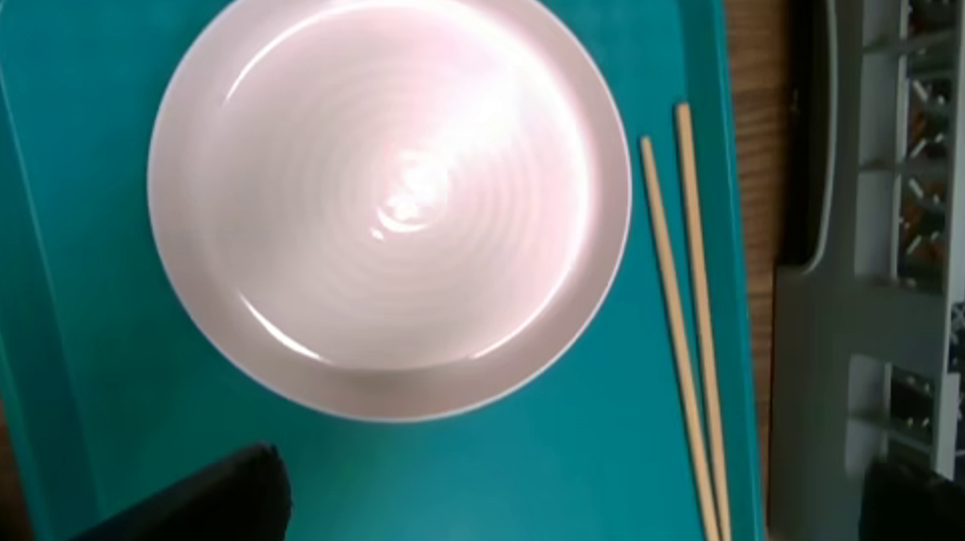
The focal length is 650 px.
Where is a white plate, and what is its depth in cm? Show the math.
Location: (390, 157)
Endpoints: (149, 185), (628, 185)
Size in pixels = 628 − 149 = 479 px
True size ≈ 18.3 cm
Distance = focal length × true size ÷ size in pixels = 650 × 18.3 ÷ 479 = 24.8 cm
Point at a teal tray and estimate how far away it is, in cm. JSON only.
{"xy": [506, 505], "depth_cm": 30.4}
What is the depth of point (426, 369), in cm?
27.6
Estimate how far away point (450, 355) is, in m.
0.280
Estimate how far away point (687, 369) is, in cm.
32.4
